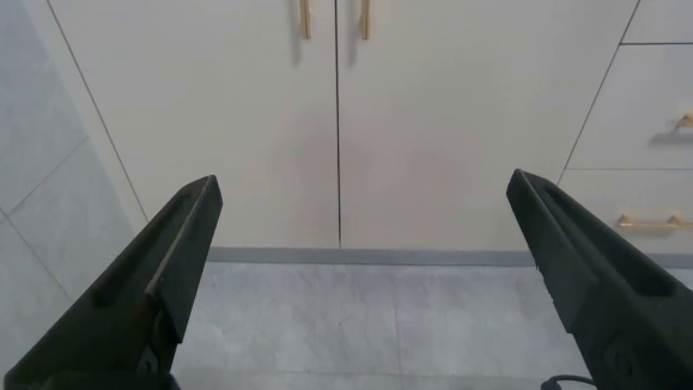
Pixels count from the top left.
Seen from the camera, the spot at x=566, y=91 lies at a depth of 640 millimetres.
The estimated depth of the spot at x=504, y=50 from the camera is 597 millimetres.
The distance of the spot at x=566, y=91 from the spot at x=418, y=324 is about 554 millimetres.
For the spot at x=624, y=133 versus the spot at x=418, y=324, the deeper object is the spot at x=418, y=324.
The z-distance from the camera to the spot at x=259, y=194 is 777 millimetres.
